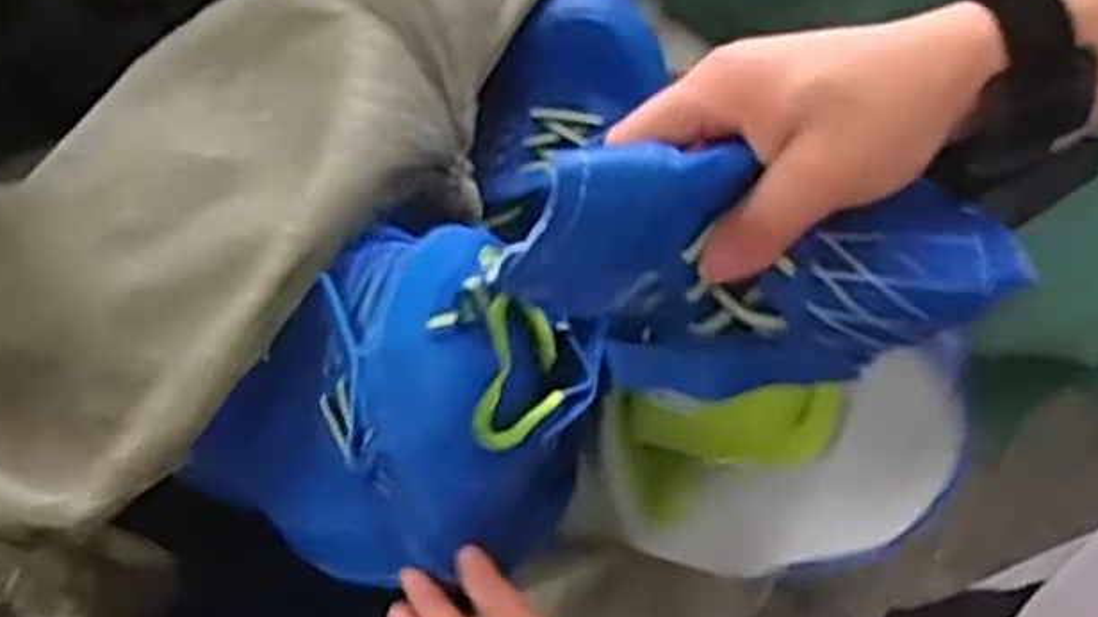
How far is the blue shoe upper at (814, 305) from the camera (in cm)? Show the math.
Edge pixels: (499, 271), (1031, 274)
True size ≈ 18.0 cm
Apparent size = sqrt((1031 - 499)^2 + (274 - 271)^2) = 532 px
Focal length ≈ 1140 px
Distance from the camera = focal length * true size / apparent size = 1140 * 18.0 / 532 = 38.6 cm
